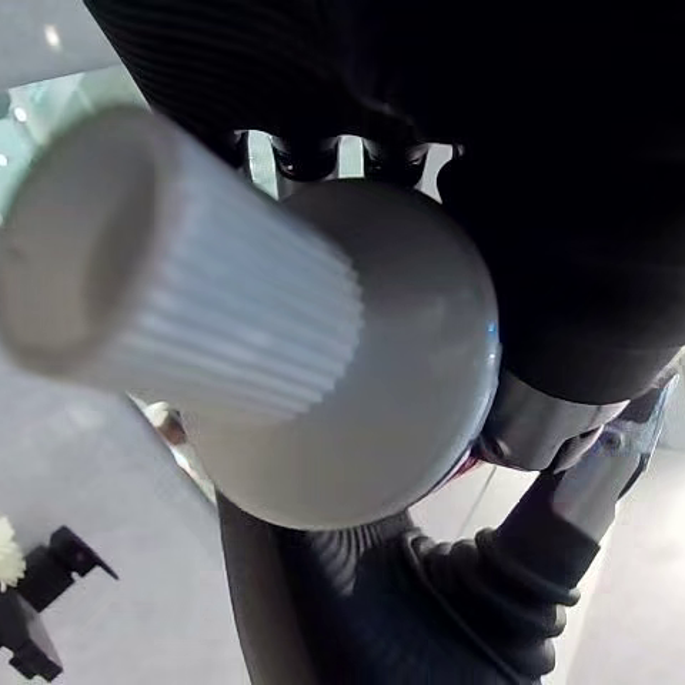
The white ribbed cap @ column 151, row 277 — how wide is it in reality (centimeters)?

3.2 centimeters

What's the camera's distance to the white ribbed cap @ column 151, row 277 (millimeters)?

48 millimeters

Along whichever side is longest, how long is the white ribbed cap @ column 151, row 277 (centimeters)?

5.1 centimeters

